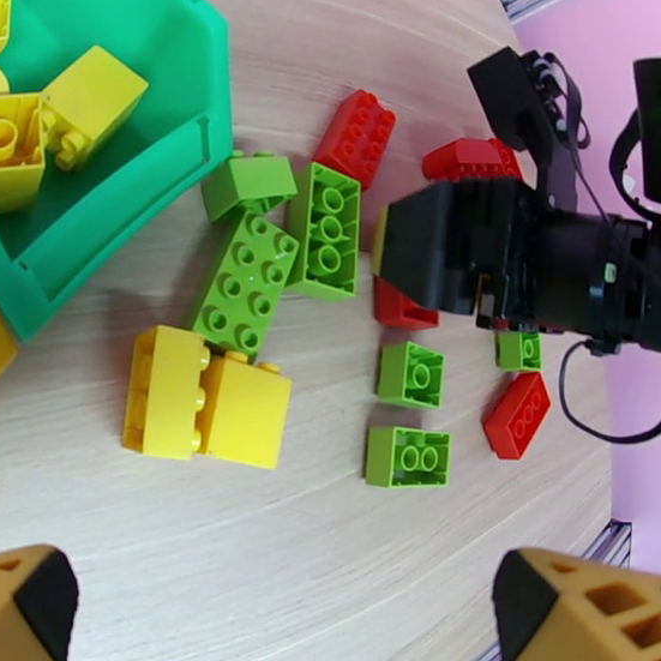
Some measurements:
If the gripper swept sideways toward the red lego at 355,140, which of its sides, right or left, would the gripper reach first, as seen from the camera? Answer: left
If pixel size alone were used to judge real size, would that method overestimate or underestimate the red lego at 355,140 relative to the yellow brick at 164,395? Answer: underestimate
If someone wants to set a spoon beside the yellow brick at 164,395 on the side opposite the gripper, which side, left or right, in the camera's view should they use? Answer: left
